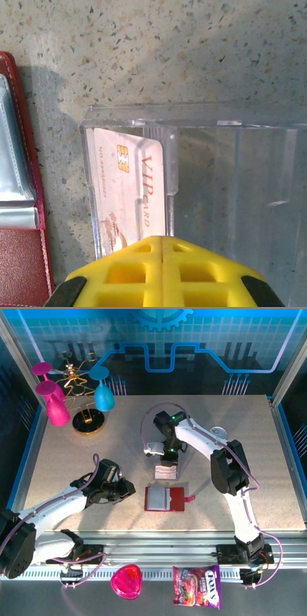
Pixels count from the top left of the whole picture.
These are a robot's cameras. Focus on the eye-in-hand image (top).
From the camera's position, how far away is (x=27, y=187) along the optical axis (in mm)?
140

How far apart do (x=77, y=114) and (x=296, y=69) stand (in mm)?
110

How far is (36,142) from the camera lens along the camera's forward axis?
0.143m

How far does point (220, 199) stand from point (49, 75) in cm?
11.2

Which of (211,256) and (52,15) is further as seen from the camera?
(52,15)

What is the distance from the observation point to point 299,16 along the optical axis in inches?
4.24

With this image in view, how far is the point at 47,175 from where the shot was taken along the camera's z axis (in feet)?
0.482

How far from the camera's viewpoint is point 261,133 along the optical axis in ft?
0.400

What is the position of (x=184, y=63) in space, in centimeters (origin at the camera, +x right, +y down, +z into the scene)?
(1.5, -4.3, 12.0)

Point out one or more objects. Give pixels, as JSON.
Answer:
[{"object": "clear plastic tray", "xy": [241, 160]}]

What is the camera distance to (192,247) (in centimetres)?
7.8

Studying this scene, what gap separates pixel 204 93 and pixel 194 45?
2.3 centimetres

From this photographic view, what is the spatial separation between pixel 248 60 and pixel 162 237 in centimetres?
8.8

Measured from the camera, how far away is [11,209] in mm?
148

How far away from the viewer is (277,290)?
14.2 centimetres

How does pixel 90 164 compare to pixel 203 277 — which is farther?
pixel 90 164

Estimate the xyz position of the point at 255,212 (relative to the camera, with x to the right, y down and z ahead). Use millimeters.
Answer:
(55, 31, 132)

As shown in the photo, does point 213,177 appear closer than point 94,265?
No
